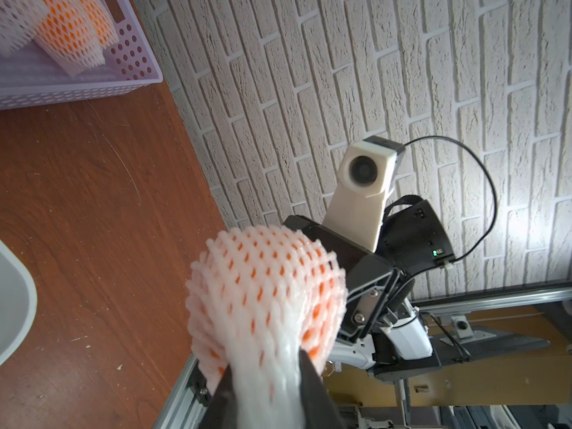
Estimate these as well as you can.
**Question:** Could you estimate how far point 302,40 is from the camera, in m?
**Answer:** The camera is 0.538 meters from point 302,40.

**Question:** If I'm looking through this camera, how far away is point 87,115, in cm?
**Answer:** Approximately 34.2 centimeters.

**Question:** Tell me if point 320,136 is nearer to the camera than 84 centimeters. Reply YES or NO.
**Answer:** YES

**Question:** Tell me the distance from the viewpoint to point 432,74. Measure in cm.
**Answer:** I'd estimate 53.3 centimeters.

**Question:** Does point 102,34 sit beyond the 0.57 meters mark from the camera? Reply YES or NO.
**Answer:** NO

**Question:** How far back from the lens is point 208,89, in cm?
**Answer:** Close to 60.0 centimeters.

